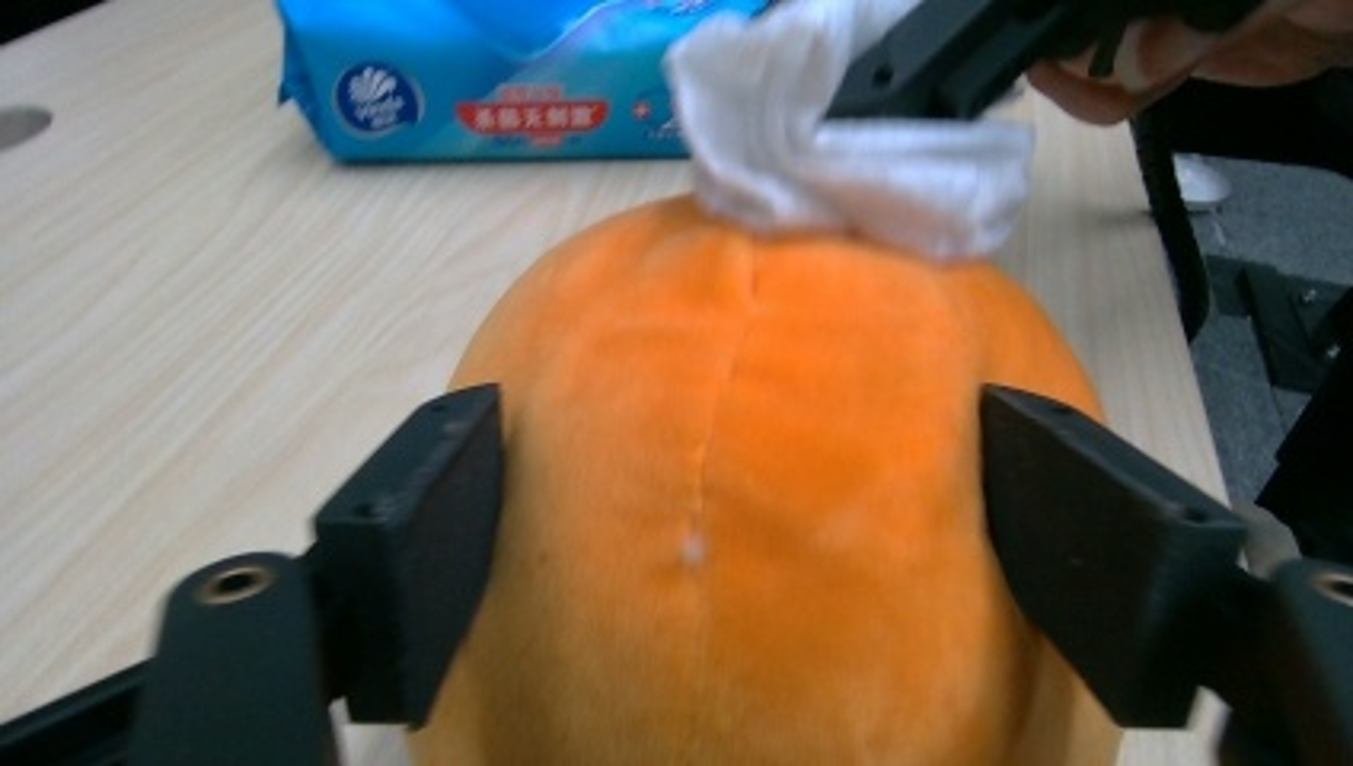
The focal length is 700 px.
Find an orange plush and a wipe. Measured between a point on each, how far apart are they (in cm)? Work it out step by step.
Orange plush: pixel (748, 611), depth ~ 7.1 cm
Wipe: pixel (907, 183), depth ~ 10.1 cm
Gap in the image plane ~ 5.9 cm
Depth gap = 10.1 - 7.1 = 3.0 cm
Total distance = sqrt(gap in the image plane**2 + depth gap**2) = sqrt(5.9**2 + 3.0**2) = 6.6 cm
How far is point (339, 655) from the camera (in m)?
0.064
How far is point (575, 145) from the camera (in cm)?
29.1
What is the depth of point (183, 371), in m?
0.221
